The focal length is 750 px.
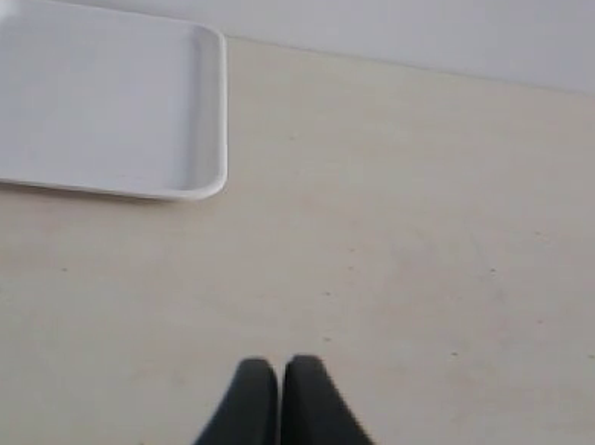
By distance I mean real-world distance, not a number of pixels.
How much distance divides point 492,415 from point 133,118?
30.6 cm

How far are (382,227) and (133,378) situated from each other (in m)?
0.197

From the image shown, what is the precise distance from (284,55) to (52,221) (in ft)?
1.007

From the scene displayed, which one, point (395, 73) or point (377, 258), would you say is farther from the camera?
point (395, 73)

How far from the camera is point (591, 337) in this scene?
42.9 cm

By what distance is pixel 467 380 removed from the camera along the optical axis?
38.2cm

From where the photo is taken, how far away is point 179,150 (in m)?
0.499

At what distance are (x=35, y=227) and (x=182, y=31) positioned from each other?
28.8 cm

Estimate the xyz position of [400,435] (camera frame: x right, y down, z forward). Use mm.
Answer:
(47, 97, 346)

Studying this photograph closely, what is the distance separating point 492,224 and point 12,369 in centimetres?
31.2

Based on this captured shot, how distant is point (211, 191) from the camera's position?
452mm

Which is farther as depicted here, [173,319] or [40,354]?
[173,319]

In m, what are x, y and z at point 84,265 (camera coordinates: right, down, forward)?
(-0.112, 0.023, 0.394)

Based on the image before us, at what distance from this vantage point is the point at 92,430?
31.6cm

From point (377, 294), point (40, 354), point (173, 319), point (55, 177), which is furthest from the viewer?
point (55, 177)

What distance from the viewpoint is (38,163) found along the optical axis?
1.497 ft

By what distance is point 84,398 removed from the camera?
327 millimetres

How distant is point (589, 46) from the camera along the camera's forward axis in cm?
67.5

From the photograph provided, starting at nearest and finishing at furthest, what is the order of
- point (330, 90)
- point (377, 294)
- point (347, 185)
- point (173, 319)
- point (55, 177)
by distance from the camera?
point (173, 319) → point (377, 294) → point (55, 177) → point (347, 185) → point (330, 90)

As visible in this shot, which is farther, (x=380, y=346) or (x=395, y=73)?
(x=395, y=73)

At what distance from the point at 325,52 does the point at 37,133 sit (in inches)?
11.49

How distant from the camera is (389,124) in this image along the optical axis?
0.591 m

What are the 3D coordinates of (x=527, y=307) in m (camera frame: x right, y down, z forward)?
(0.133, 0.049, 0.439)
